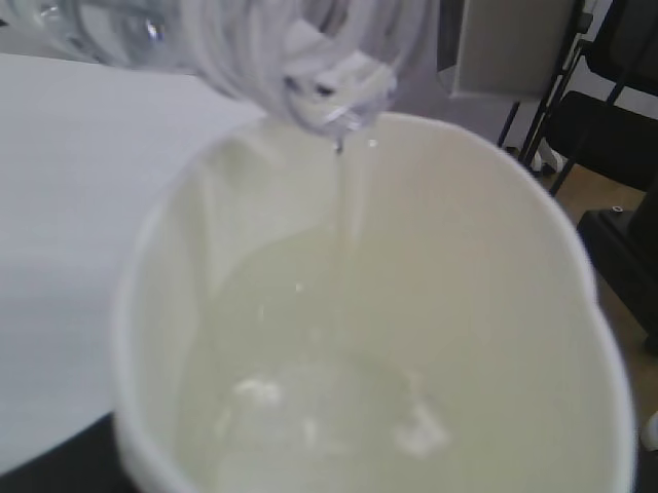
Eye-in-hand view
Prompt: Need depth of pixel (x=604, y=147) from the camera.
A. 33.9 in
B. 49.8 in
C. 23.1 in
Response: B

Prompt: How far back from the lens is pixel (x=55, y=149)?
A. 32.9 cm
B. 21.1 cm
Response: A

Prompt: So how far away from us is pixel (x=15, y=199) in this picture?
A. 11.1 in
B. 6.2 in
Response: A

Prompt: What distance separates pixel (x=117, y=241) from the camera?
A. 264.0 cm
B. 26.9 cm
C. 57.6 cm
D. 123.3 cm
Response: B

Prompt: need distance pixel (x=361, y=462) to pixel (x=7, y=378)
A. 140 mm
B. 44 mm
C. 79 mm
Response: A

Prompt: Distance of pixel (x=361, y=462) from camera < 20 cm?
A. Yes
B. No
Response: A

